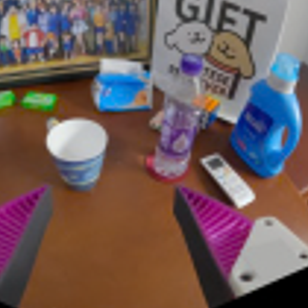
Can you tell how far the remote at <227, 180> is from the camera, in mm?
Looks like 488 mm.
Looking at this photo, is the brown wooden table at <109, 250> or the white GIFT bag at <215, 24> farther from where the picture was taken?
That's the white GIFT bag.
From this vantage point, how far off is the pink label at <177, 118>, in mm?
The camera is 378 mm from the pink label at <177, 118>.
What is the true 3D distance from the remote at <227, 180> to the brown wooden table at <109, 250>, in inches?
The distance is about 9.9 in.
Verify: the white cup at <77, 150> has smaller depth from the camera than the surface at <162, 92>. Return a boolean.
True
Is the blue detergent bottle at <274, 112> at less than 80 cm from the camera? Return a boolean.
True
